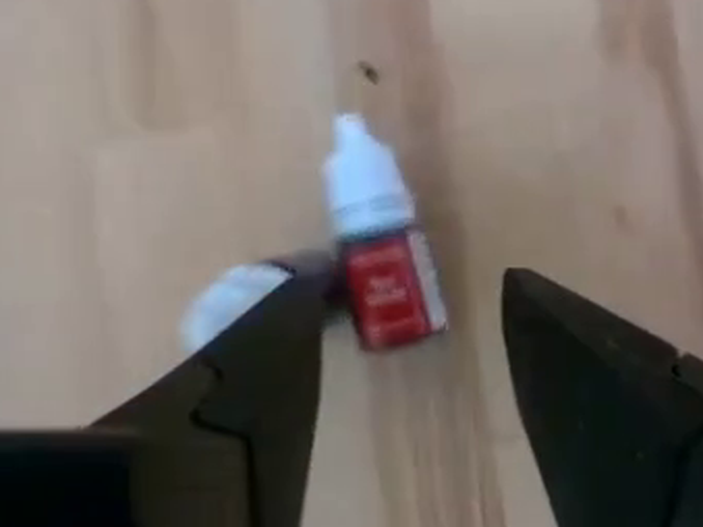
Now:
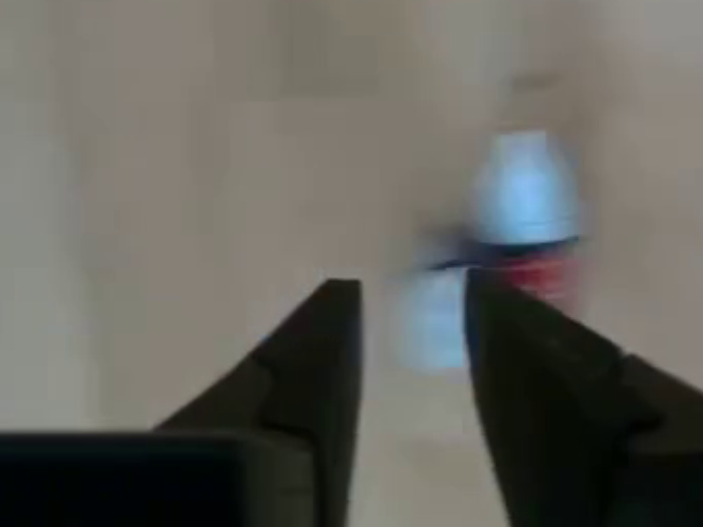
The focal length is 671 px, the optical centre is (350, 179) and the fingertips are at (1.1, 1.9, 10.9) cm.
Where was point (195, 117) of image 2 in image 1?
[72, 172]
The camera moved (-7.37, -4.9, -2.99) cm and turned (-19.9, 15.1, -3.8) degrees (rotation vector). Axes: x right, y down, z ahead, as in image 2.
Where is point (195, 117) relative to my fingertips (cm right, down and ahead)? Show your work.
Match in image 1: (72, 172)
Lens distortion: small
Corrected for the turn = (72, 172) rotated by (19.9, -15.1, 3.8) degrees = (-193, -128)
Shift in x = -193 − 195 = -388 px
Pixels from centre = -193 − 350 = -543 px
Depth = (focal length × move right − pixels from centre × move ahead) ÷ shift = (671 × (-7.37) − (-543) × (-2.99)) ÷ (-388) = (-4945.27 − 1623.57) ÷ (-388) = -6568.84 ÷ (-388) = 16.9 cm
Right of the camera = (x − centre x) × depth ÷ focal length = (195 − 350) × 16.9 ÷ 671 = -3.9 cm
Down from the camera = (y − centre y) × depth ÷ focal length = (117 − 179) × 16.9 ÷ 671 = -1.6 cm
Offset = (right, down, depth) − fingertips = (-3.9, -1.6, 16.9) − (1.1, 1.9, 10.9) = (-5.0, -3.5, 6.0) cm
If I closed now, would that point be between the fingertips? no
